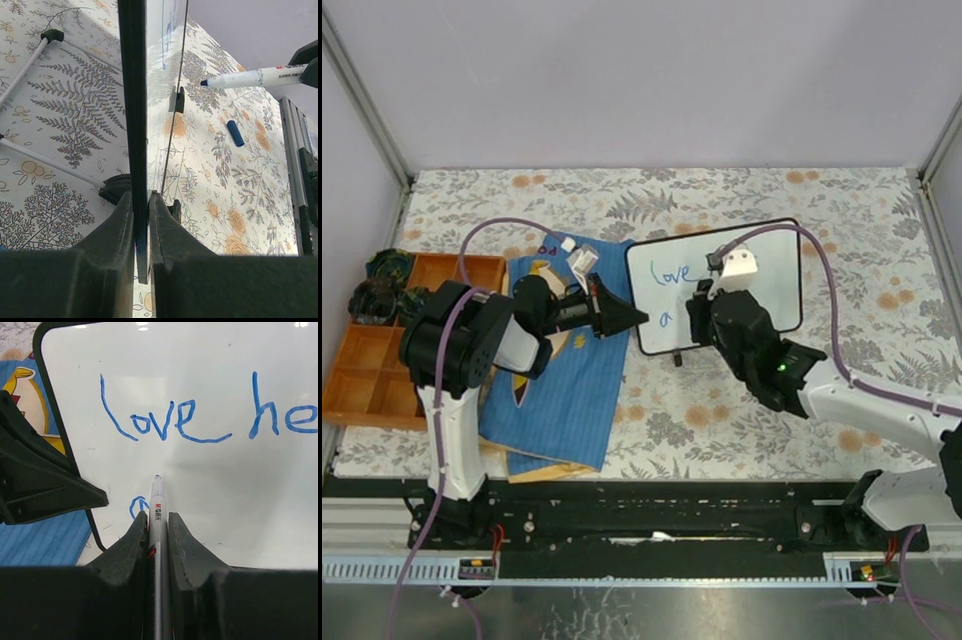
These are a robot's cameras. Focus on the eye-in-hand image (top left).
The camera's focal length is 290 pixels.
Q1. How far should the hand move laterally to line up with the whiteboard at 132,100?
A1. Should be 0.2 centimeters to the left.

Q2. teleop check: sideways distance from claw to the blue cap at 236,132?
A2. Should be 13.7 centimeters to the right.

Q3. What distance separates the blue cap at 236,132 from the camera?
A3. Roughly 43.3 centimeters.

